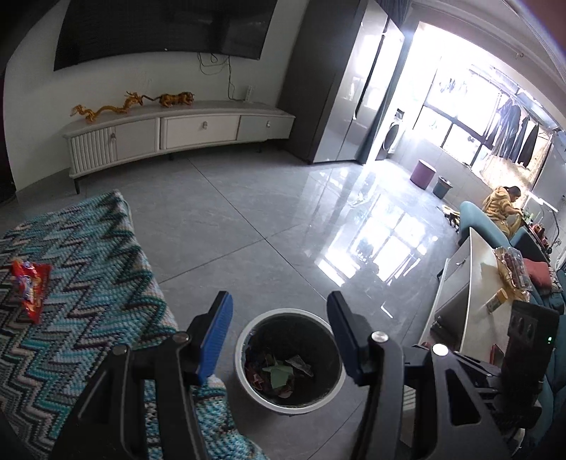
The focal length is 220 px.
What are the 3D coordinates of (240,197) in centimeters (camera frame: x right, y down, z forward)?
(-23.0, -23.6, 123.7)

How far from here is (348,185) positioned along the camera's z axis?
180.7 cm

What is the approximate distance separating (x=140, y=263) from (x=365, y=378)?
0.27 meters

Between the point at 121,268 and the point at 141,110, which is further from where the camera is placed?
the point at 141,110

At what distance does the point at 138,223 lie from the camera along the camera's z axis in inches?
34.93

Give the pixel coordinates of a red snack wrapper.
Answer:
[30, 288]

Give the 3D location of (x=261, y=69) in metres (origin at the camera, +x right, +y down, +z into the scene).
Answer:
(-0.161, -1.479, 1.480)

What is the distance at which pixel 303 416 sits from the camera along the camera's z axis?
1.637 ft

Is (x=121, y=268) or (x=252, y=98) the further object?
(x=252, y=98)

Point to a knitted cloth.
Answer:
[88, 276]

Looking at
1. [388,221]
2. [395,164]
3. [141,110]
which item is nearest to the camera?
[141,110]

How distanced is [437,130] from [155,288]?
414.2 cm

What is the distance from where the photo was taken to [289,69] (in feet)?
5.26

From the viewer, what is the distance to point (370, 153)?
2.36 m

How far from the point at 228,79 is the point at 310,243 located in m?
1.45

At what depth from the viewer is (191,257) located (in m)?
0.85

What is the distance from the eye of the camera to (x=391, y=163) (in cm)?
310.7

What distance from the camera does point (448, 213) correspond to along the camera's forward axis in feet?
7.15

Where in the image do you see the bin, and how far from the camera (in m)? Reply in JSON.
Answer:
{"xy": [244, 357], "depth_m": 0.392}

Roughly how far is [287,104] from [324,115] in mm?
442

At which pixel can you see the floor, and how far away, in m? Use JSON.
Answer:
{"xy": [219, 226], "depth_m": 1.018}
